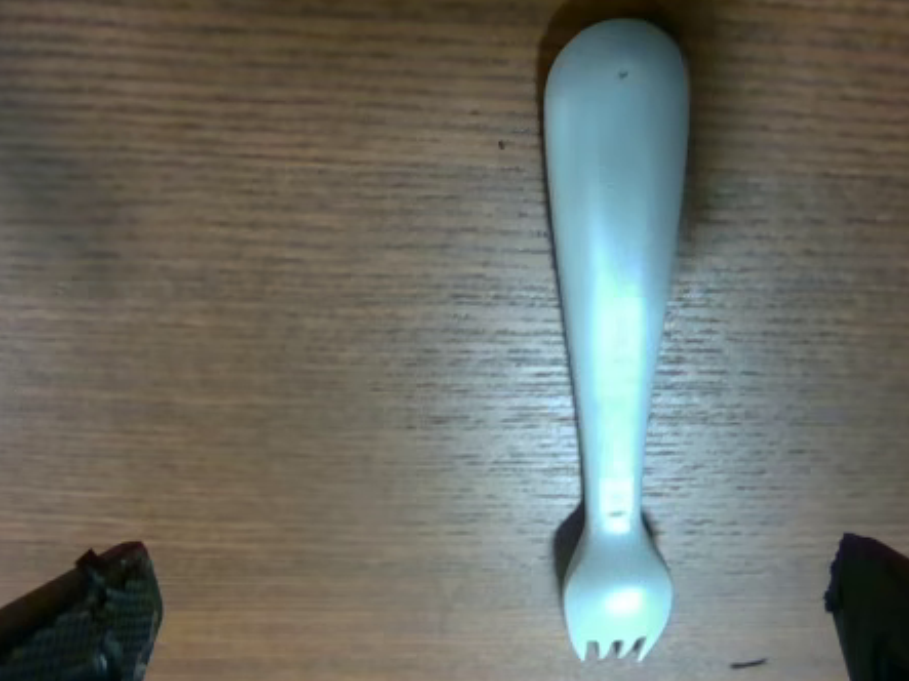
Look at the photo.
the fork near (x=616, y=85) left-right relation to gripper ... Right
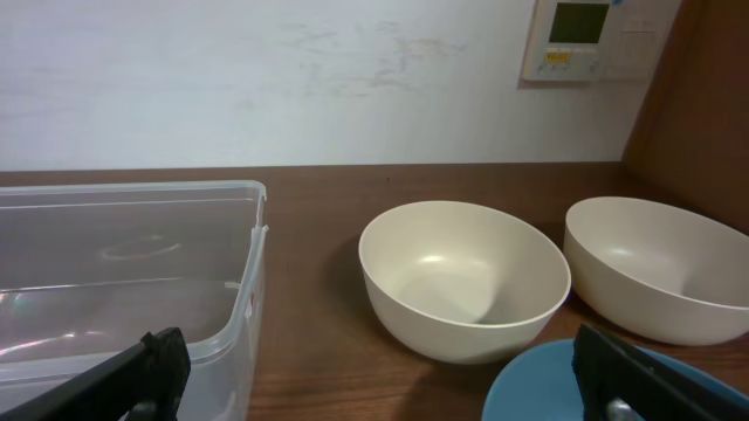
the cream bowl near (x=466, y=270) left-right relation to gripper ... Right
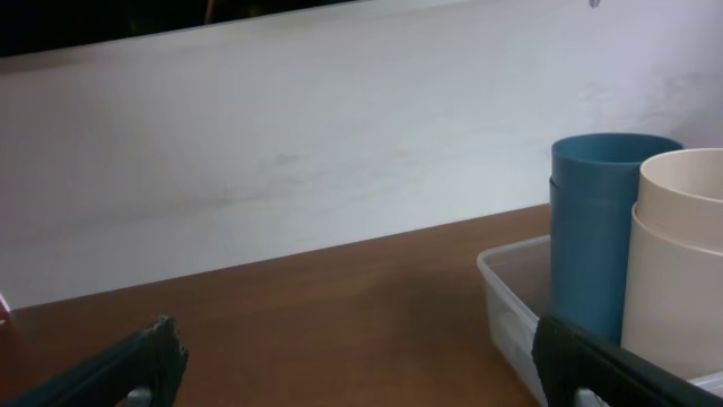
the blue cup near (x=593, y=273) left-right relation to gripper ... Right
